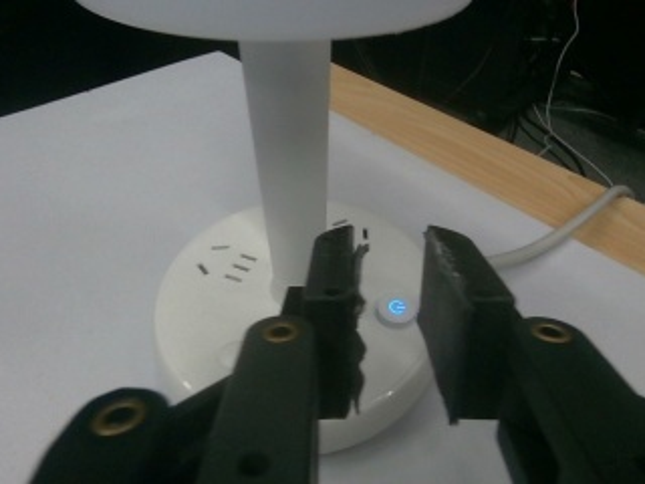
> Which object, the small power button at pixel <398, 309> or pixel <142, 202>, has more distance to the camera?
Pixel <142, 202>.
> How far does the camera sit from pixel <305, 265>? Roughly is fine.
Roughly 158 millimetres.
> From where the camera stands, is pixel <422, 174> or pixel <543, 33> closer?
Pixel <422, 174>.
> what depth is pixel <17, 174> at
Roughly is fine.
Roughly 284 millimetres.
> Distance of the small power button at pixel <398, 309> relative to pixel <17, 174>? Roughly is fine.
Roughly 259 millimetres.
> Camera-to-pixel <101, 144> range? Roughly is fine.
Roughly 309 millimetres.
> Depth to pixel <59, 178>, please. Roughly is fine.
Roughly 281 millimetres.
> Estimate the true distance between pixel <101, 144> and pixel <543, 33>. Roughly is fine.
Roughly 1594 millimetres.
